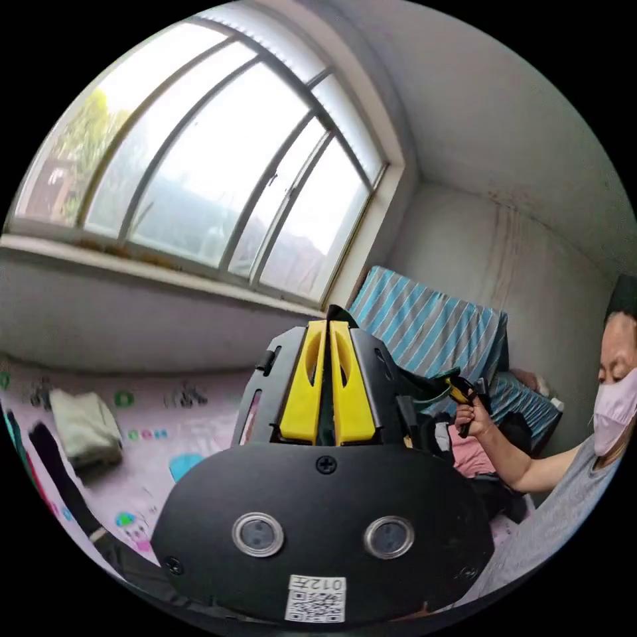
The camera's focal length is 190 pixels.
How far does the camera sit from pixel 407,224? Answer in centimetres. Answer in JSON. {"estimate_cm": 239}
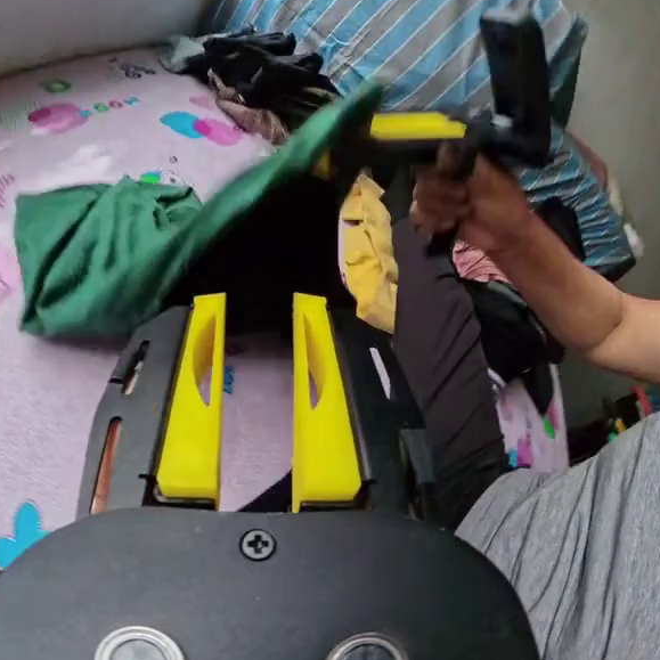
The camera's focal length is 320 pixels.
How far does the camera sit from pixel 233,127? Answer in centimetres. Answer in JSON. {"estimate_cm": 87}
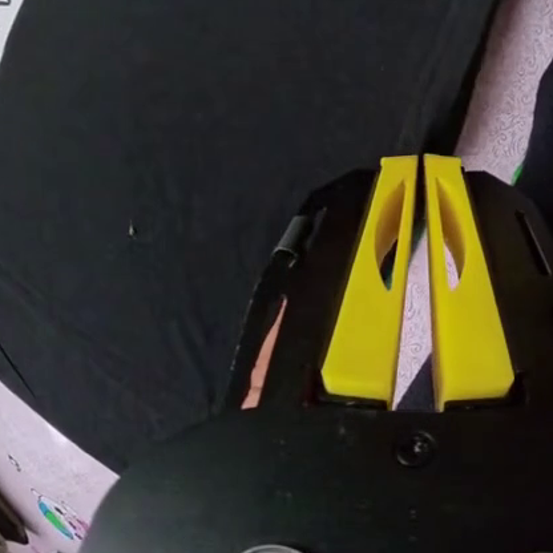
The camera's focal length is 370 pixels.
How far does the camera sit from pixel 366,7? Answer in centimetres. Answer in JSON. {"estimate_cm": 19}
